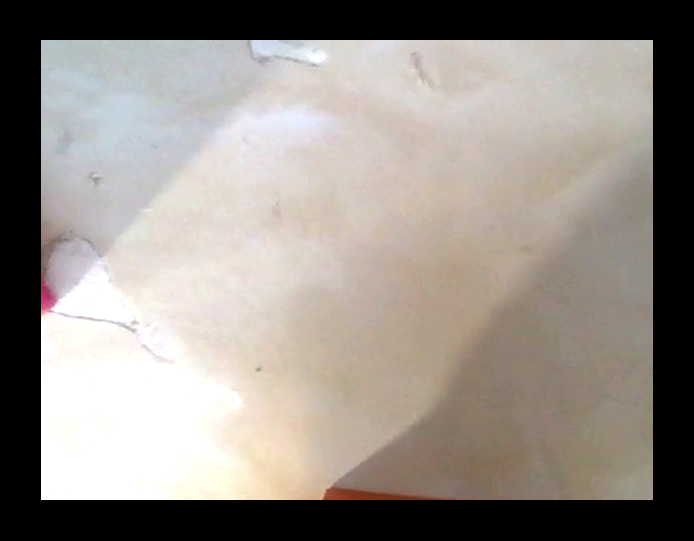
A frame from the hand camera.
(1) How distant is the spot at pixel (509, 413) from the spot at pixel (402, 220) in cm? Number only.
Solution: 3.1
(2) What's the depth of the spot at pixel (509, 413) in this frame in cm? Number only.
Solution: 8.7
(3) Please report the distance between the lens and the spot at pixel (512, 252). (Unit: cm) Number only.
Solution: 8.3
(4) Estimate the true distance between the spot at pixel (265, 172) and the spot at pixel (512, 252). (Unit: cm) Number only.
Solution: 3.5
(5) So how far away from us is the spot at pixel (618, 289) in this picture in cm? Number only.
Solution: 8.1
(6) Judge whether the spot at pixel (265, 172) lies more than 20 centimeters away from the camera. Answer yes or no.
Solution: no
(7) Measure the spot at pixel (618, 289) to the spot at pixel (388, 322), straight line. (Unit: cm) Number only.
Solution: 3.2
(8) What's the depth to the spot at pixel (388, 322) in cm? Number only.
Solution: 8.8
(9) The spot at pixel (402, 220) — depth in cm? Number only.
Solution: 8.6
